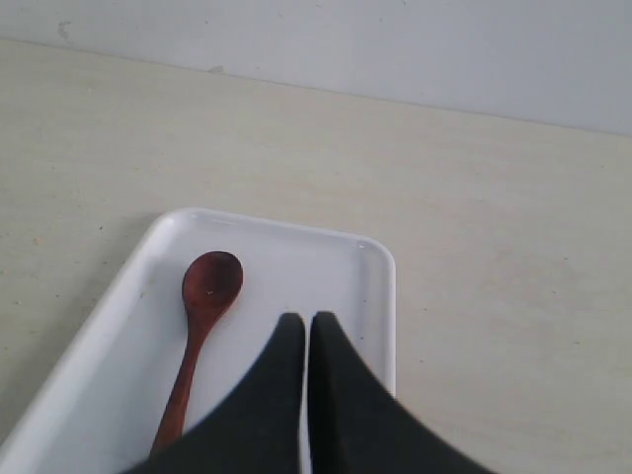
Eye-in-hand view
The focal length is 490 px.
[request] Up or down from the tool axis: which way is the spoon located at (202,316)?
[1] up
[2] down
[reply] 2
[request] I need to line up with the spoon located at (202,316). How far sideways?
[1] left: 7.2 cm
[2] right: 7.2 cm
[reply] 1
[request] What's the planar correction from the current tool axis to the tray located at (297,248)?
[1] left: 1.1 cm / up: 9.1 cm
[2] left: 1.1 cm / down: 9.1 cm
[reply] 2
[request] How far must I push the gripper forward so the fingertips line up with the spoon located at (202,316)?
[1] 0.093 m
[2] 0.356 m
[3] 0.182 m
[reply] 3
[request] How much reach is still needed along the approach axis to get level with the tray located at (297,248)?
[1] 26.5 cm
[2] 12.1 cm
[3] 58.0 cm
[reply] 1
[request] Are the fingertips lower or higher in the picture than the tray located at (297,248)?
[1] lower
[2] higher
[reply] 1
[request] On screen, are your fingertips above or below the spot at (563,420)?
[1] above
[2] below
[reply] 1
